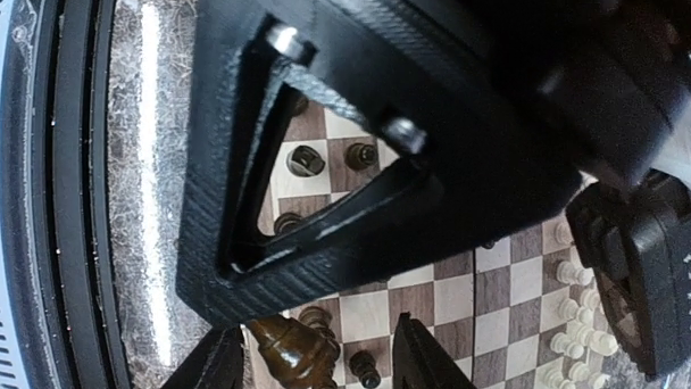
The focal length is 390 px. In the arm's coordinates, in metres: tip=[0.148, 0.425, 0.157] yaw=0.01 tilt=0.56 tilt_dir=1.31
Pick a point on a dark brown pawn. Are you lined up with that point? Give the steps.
Dark brown pawn: pixel (364, 370)
Spot straight below the gripper: (318, 338)
Error right in the image ≈ 0.044 m
Error up in the image ≈ -0.068 m
Image right, in the arm's axes = (cos(yaw), sin(yaw)) = (cos(0.01), sin(0.01)) = (1.000, 0.010)
Image up, in the arm's axes = (-sin(yaw), cos(yaw)) = (-0.010, 1.000)
Move = error right · image right + error up · image up = 0.044 · (1.000, 0.010) + (-0.068) · (-0.010, 1.000) = (0.045, -0.068) m
New position = tip + move = (0.148, 0.425) + (0.045, -0.068) = (0.193, 0.357) m
Distance to move = √(0.045² + (-0.068)²) = 0.082 m
Lined up (within 0.02 m)? 0.082 ≥ 0.02, so no
